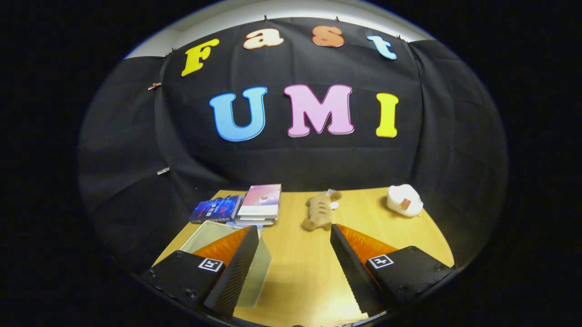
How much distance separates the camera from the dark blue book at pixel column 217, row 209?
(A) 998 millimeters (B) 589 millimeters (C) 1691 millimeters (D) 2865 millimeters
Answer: (B) 589 millimeters
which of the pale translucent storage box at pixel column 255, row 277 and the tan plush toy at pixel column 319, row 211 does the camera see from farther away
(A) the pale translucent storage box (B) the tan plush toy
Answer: (B) the tan plush toy
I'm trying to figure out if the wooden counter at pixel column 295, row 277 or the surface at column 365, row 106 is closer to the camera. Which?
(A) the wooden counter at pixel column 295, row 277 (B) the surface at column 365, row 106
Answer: (A) the wooden counter at pixel column 295, row 277
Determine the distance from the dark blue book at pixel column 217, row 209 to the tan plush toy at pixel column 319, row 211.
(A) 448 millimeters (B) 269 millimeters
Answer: (A) 448 millimeters
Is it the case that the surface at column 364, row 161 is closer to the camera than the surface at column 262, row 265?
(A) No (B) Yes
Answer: (A) No
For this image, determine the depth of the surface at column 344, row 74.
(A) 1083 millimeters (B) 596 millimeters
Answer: (B) 596 millimeters
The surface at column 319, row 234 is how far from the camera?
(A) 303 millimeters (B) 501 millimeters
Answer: (B) 501 millimeters
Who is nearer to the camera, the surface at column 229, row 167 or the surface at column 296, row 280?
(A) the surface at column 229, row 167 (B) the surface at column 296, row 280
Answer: (B) the surface at column 296, row 280
